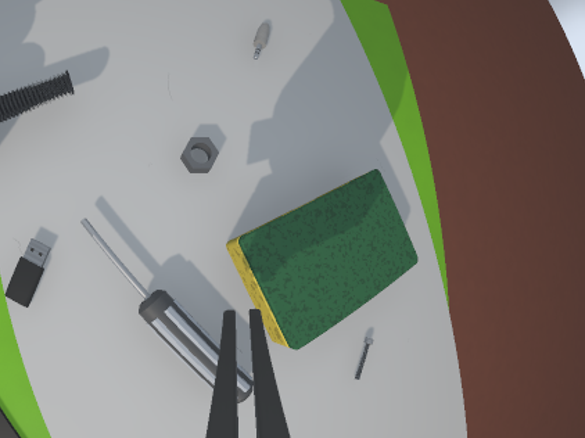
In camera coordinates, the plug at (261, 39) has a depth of 24.8 centimetres.
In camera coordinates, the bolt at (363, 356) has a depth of 21.9 centimetres.
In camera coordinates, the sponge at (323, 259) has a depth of 19.6 centimetres.
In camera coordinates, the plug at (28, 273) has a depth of 16.7 centimetres.
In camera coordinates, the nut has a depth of 21.8 centimetres.
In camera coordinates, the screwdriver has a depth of 17.4 centimetres.
